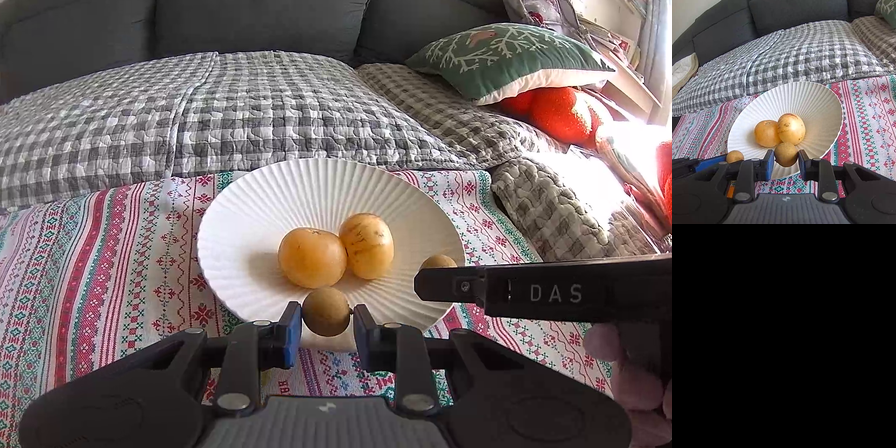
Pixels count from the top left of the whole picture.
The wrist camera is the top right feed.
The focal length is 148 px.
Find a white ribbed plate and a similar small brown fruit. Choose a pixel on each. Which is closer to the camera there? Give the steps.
White ribbed plate: at (807, 99), depth: about 28.2 cm
Similar small brown fruit: at (786, 154), depth: about 13.6 cm
Depths: 13.6 < 28.2
Closer to the camera: similar small brown fruit
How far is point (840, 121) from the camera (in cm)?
19.9
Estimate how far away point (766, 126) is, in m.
0.241
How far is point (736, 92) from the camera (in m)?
0.422
